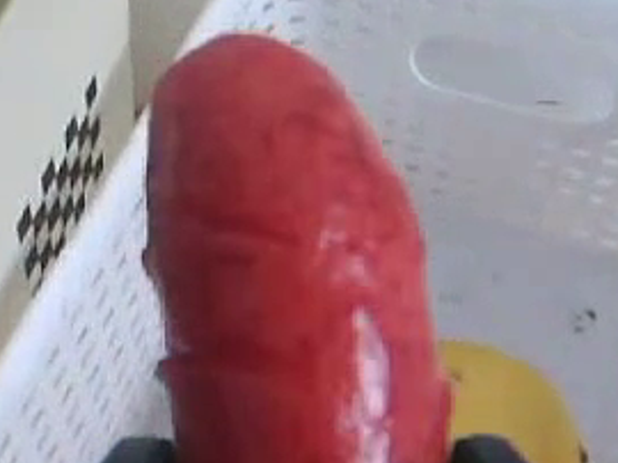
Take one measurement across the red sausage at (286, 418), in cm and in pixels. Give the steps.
Actual size: about 2.4 cm
Edge pixels: (175, 422), (447, 413)
Size in pixels = sqrt((447 - 175)^2 + (422 - 413)^2) = 272 px
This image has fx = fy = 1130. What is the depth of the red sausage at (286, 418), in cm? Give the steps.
Distance = focal length * actual size / size in pixels = 1130 * 2.4 / 272 = 10.0 cm
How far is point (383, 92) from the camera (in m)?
0.315
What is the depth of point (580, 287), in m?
0.323
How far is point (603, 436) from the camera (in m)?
0.295
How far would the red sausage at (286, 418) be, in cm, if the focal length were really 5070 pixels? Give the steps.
Distance = focal length * actual size / size in pixels = 5070 * 2.4 / 272 = 44.7 cm
